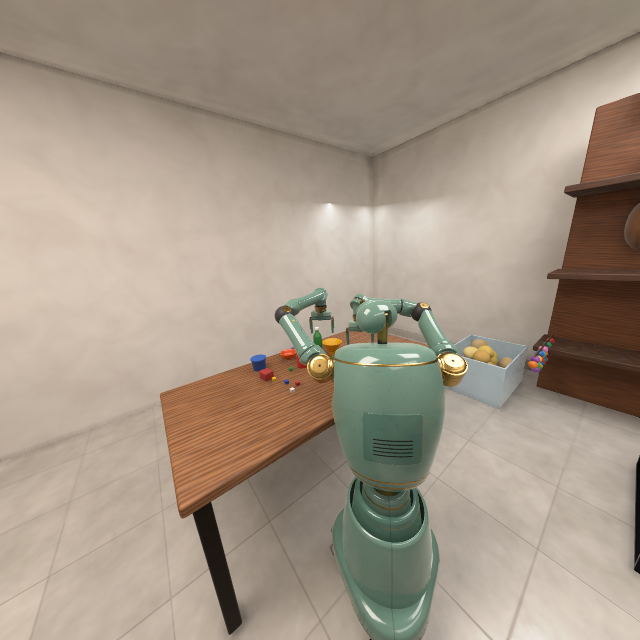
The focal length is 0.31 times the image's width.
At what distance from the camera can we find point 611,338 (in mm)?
1971

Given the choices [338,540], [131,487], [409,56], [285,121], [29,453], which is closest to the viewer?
[338,540]

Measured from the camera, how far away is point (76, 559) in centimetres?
125.2

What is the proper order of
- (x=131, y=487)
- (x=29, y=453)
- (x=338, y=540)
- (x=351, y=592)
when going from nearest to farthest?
(x=351, y=592), (x=338, y=540), (x=131, y=487), (x=29, y=453)

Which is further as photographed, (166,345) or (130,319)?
(166,345)

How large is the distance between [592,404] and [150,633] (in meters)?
3.488

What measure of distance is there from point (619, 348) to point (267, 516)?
9.970ft

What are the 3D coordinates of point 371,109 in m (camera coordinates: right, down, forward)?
(0.569, -2.327, 2.552)

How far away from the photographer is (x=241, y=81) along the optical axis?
2.022 m

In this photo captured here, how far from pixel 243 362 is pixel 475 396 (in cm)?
270.9

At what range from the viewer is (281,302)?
10.809ft

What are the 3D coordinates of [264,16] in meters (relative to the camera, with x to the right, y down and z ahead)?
(-0.359, -1.961, 1.492)

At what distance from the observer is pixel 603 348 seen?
1.959m

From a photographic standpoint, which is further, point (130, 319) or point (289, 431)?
point (130, 319)

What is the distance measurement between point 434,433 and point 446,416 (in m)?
1.693

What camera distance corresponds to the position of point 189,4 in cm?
139.3

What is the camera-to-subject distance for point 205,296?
267.9cm

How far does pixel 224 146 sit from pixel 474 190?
298.4 centimetres

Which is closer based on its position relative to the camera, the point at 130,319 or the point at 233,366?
the point at 130,319

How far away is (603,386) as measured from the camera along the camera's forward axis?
206.7 centimetres

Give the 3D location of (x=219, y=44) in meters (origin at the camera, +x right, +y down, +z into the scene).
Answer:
(-0.724, -1.985, 1.663)

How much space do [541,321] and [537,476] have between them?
1.843 metres

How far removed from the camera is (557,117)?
2209 millimetres
